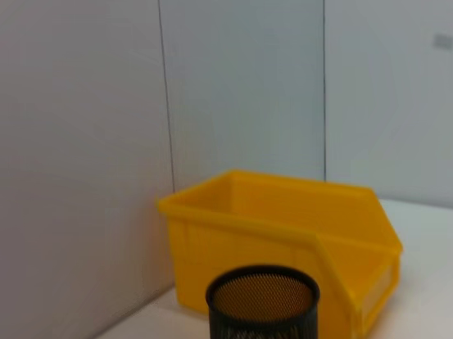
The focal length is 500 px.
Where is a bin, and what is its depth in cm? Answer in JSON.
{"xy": [278, 233], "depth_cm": 43.6}
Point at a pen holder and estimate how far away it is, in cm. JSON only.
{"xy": [262, 304], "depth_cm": 39.9}
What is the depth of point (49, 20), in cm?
43.3
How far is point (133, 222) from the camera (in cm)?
53.2
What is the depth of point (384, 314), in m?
0.516
